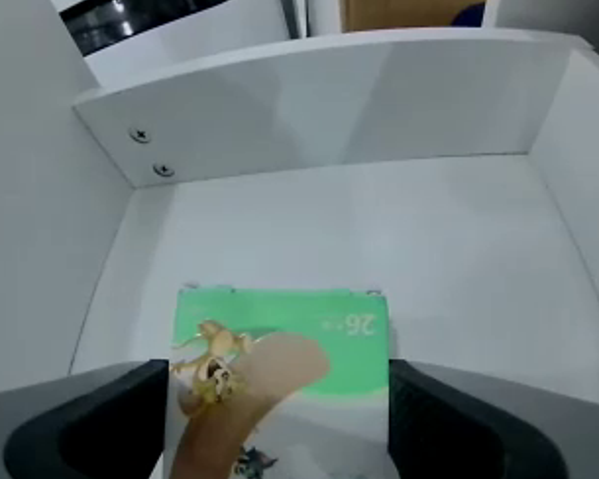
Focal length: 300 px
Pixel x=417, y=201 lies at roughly 161 mm from the camera.
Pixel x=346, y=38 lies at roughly 123 mm from the camera.
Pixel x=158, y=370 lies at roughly 77 mm from the camera.
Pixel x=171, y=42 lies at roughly 439 mm from the camera.
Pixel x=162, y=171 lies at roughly 192 mm from the camera.
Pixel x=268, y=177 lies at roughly 187 mm from the camera.
